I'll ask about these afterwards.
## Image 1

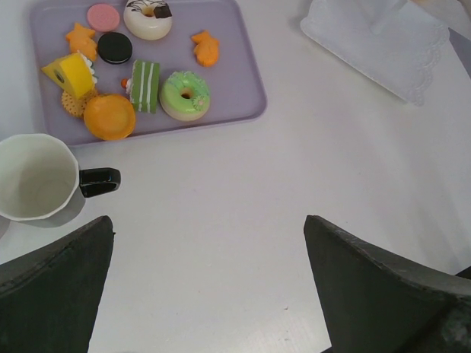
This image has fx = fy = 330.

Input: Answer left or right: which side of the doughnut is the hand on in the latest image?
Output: Right.
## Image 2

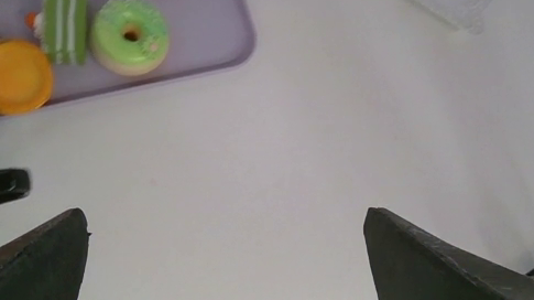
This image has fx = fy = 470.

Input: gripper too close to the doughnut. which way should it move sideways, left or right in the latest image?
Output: Right.
